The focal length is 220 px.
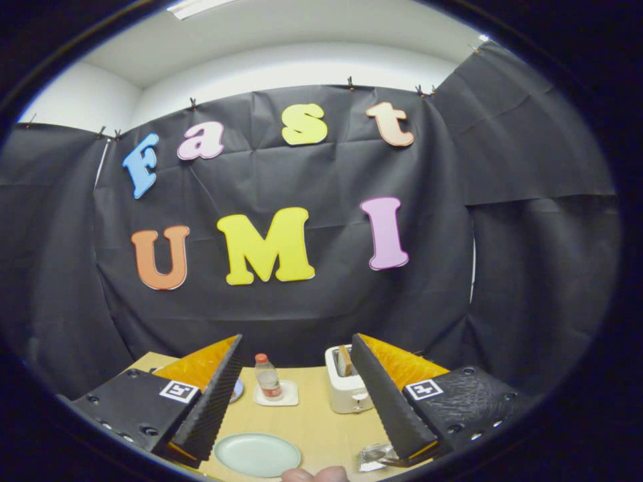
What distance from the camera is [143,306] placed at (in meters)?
0.697

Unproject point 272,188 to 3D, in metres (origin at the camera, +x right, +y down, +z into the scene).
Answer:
(-0.186, -0.236, 0.804)

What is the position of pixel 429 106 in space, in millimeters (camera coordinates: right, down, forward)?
(620, -838, 830)

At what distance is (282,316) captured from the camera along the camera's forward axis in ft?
2.551

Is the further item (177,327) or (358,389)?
(177,327)

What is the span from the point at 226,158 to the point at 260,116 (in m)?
0.297

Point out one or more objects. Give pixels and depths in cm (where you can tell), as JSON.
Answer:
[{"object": "white toaster", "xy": [347, 391], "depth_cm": 36.3}, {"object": "shiny wire cutlery holder", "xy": [376, 456]}, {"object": "small bottle", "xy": [269, 378], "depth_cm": 43.6}, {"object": "wooden table", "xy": [313, 421]}, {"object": "pale green plate", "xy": [256, 454]}]

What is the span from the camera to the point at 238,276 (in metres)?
0.775

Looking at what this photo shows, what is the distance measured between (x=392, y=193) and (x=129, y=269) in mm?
1249

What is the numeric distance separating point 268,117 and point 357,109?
0.435 metres

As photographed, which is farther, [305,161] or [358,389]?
[305,161]

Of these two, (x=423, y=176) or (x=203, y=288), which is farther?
(x=423, y=176)

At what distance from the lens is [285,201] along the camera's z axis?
0.808 metres

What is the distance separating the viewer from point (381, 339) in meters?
0.824

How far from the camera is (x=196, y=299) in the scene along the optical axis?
0.745 m

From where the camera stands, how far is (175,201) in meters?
0.758

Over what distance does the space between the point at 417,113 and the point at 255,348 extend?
1.497 meters

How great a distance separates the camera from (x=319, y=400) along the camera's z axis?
0.471 metres
